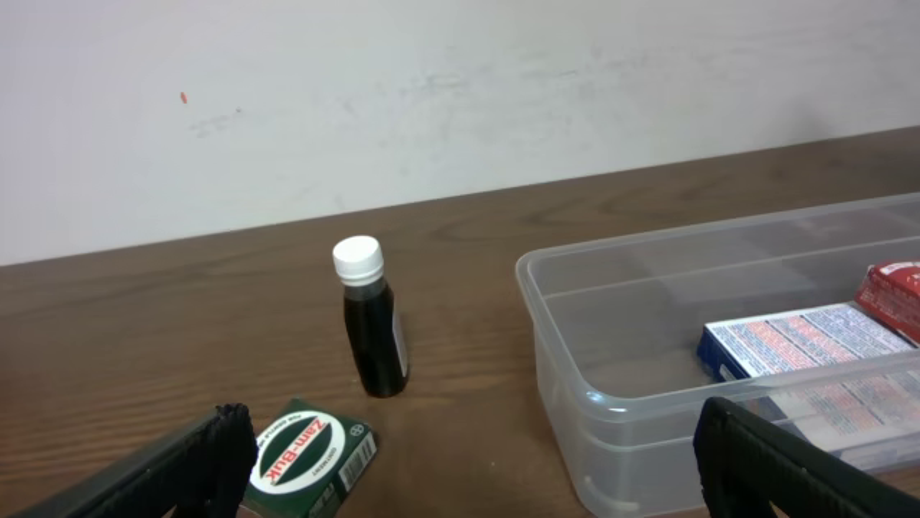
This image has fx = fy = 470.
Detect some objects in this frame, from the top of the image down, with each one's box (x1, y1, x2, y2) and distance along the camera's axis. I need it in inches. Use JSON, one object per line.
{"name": "clear plastic bin", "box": [516, 194, 920, 517], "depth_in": 13.4}
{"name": "black bottle", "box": [334, 236, 408, 397], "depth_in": 12.3}
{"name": "green box", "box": [244, 399, 377, 518], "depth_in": 10.7}

